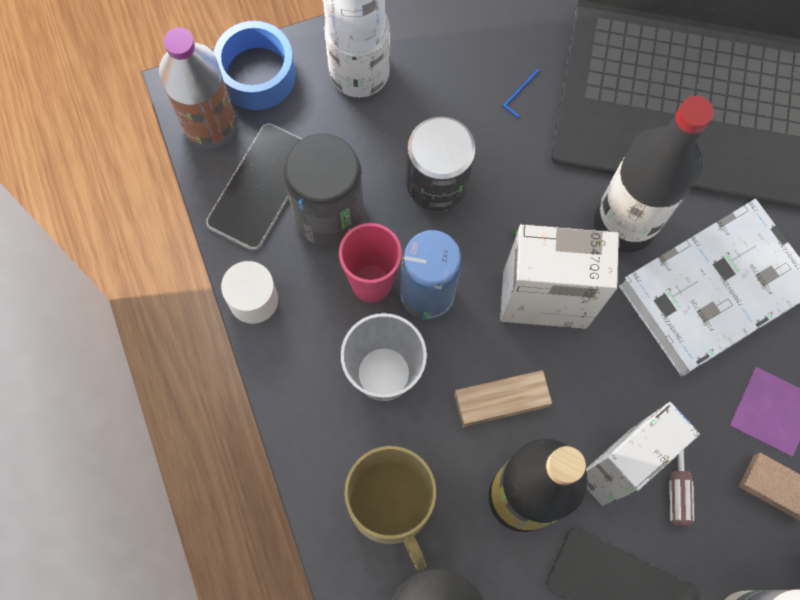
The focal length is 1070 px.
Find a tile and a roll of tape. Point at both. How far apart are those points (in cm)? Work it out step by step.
Tile: at (770, 411), depth ≈ 120.4 cm
Roll of tape: at (250, 40), depth ≈ 130.2 cm
Offset across the image ≈ 74.7 cm
Depth offset = 130.2 - 120.4 = 9.8 cm
Distance = √(offset across the image² + depth offset²) = √(74.7² + 9.8²) = 75.3 cm
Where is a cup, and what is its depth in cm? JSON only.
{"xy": [383, 356], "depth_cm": 121.4}
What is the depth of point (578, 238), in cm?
108.1
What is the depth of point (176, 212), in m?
2.10
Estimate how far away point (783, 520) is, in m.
1.17
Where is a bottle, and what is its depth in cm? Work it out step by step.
Position in the image: (654, 177)
Opposite edges: (628, 150), (687, 193)
Apparent span = √((687 - 628)² + (193 - 150)²) = 73 px
Actual span ≈ 7.4 cm
Depth = focal length × actual span / apparent span = 1070 × 7.4 / 73 = 108.5 cm
